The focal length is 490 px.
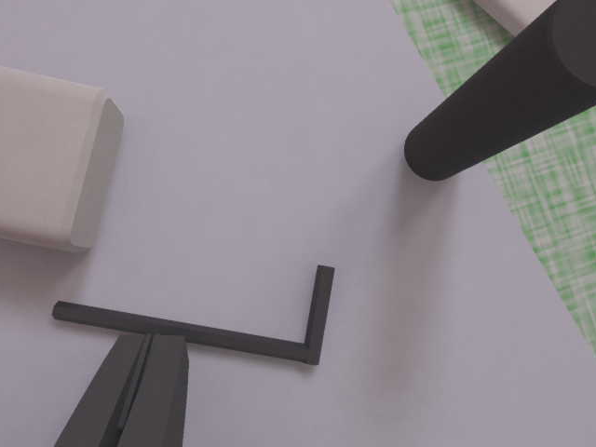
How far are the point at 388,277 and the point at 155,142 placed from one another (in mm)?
79

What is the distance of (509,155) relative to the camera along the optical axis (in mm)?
154

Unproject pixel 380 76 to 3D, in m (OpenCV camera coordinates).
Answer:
(0.025, -0.045, 0.152)

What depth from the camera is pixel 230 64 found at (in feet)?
0.485

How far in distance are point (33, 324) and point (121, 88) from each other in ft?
0.235

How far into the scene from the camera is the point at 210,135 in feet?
0.475

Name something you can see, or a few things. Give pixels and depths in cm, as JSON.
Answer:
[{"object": "hex key", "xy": [215, 334], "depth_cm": 13.5}, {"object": "cylinder", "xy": [536, 84], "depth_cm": 8.5}, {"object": "plug", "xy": [26, 158], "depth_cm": 11.6}]

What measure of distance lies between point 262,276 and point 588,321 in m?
0.099

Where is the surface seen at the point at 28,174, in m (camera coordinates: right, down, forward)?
(-0.064, -0.012, 0.116)

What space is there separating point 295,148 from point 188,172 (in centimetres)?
3.2

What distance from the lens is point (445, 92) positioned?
0.154m

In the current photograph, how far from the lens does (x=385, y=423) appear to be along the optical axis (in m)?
0.141

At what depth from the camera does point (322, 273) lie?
13.9 cm

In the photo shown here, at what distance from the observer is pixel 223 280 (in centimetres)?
14.1

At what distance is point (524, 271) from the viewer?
0.493 ft
